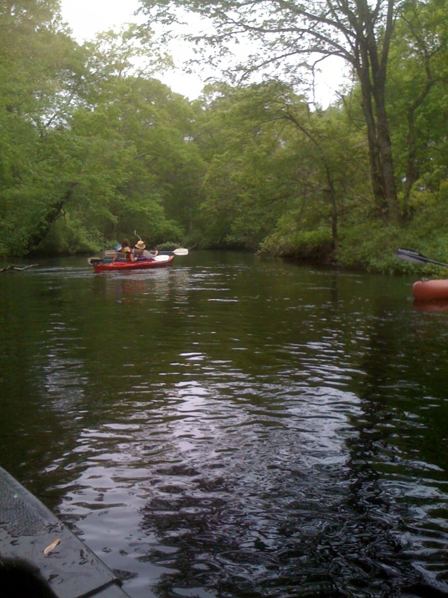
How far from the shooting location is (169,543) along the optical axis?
3.73m

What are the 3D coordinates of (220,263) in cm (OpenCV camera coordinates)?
(-19, -179, 3186)

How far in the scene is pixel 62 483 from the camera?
4562 mm

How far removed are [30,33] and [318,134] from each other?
17.6 metres

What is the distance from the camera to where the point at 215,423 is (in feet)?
19.5

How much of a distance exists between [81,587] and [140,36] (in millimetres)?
24780

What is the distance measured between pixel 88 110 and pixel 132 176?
8043 millimetres

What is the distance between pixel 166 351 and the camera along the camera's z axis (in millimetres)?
9352

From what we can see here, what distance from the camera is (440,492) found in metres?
4.43

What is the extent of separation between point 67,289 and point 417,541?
1571 centimetres

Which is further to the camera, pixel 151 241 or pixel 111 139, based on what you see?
pixel 151 241

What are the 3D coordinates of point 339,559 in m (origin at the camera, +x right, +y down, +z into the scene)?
(0.65, 1.47, 3.54)

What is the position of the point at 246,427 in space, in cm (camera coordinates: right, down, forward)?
(21, 119, 584)

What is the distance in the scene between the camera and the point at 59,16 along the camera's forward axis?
3938 cm

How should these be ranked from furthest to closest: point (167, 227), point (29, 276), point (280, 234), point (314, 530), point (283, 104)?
point (167, 227) > point (280, 234) > point (283, 104) > point (29, 276) > point (314, 530)

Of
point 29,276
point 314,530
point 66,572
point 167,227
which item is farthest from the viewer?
point 167,227

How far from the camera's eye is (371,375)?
791cm

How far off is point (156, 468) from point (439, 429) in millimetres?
2681

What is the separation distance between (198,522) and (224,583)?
0.68m

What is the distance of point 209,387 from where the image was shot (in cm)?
731

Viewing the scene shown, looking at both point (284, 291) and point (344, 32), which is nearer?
point (284, 291)

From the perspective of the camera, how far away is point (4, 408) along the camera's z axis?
6.45 m

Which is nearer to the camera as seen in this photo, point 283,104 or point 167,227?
point 283,104
